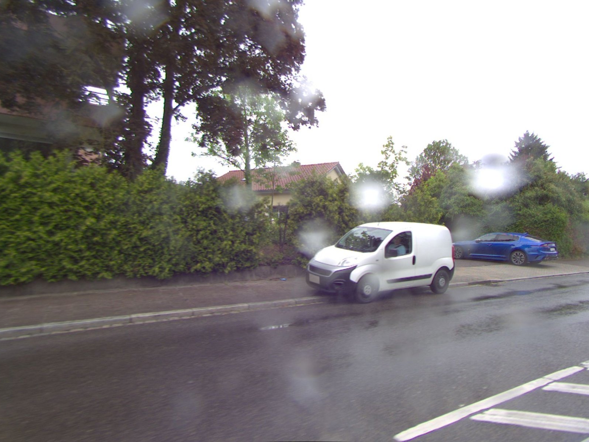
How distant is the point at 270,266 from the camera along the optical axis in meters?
10.4

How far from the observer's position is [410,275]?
842 cm

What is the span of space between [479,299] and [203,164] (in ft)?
53.1

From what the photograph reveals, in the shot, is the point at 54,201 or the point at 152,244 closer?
the point at 54,201

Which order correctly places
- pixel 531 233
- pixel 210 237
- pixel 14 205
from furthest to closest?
1. pixel 531 233
2. pixel 210 237
3. pixel 14 205

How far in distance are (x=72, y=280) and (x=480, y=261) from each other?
48.9 feet

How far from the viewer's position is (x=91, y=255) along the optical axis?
826 centimetres

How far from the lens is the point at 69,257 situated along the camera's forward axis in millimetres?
8012

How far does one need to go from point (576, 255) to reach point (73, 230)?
22.4 metres

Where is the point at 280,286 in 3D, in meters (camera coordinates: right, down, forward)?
(-0.34, 1.56, 9.09)

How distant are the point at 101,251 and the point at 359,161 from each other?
414 inches

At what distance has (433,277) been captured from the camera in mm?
8912

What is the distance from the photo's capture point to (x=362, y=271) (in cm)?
798

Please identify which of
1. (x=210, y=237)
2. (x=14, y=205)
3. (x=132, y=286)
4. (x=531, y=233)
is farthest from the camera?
(x=531, y=233)

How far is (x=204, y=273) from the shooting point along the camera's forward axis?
948 centimetres

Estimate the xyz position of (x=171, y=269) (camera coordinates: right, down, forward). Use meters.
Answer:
(-3.00, 1.13, 8.98)

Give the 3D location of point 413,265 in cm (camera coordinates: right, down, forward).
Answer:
(286, 103, 859)

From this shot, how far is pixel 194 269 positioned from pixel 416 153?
60.6m

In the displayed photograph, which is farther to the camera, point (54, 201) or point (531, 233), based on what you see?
point (531, 233)

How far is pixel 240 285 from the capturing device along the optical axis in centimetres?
912

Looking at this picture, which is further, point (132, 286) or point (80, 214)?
point (132, 286)

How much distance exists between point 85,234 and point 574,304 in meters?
22.6

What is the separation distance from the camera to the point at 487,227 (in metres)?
18.8
